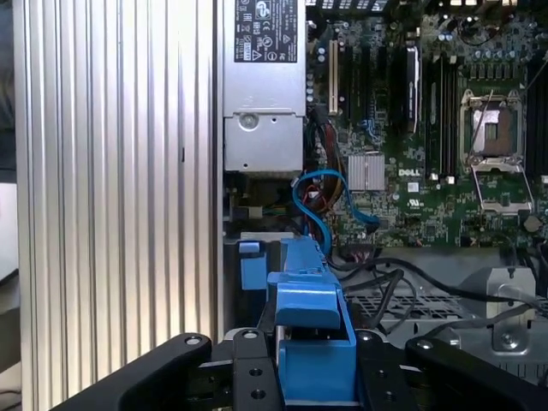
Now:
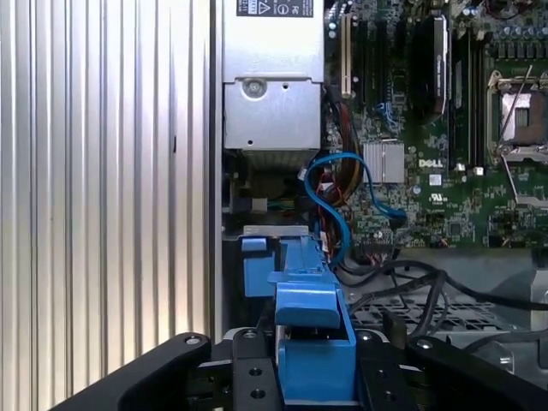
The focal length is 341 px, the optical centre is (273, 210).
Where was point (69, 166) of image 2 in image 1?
[91, 175]
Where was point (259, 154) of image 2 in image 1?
[253, 172]
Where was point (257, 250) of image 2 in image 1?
[251, 252]
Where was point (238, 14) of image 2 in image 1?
[235, 60]
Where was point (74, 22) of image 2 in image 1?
[94, 48]
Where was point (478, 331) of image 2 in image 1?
[441, 319]
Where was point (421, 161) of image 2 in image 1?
[401, 170]
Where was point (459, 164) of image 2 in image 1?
[433, 174]
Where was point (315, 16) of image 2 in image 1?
[298, 61]
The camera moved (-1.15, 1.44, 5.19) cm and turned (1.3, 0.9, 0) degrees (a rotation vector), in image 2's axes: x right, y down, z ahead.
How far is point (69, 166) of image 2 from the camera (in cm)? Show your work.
Same point in image 1: (91, 175)
Lens distortion: small
With the camera's turn undone = (91, 175) rotated by (-1.3, -0.9, 0) degrees = (84, 183)
Shift in y = 183 - 166 = 17 px
Pixels from centre = 183 - 210 = -27 px
Depth = (focal length × move down - pixels from centre × move ahead) / shift = (341 × 1.44 - (-27) × 5.19) / 17 = (491.04 - (-140.13)) / 17 = 631.17 / 17 = 37.1 cm
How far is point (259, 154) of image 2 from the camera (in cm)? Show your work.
Same point in image 1: (253, 172)
Lens distortion: small
With the camera's turn undone = (253, 172) rotated by (-1.3, -0.9, 0) degrees = (248, 180)
Shift in y = 180 - 154 = 26 px
Pixels from centre = 180 - 210 = -30 px
Depth = (focal length × move down - pixels from centre × move ahead) / shift = (341 × 1.44 - (-30) × 5.19) / 26 = (491.04 - (-155.7)) / 26 = 646.74 / 26 = 24.9 cm
